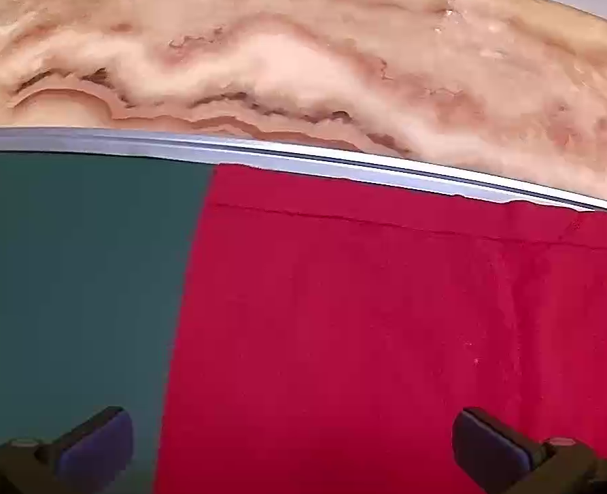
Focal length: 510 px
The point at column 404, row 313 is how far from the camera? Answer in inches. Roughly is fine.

I'd say 10 in.

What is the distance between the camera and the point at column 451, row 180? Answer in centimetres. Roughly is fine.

I'd estimate 29 cm.

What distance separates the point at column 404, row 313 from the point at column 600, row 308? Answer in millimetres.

About 118 mm.

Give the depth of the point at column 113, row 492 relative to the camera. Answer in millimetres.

195 mm from the camera.

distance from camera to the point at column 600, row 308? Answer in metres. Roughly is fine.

That's 0.25 m.

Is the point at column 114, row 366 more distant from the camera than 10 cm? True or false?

True.

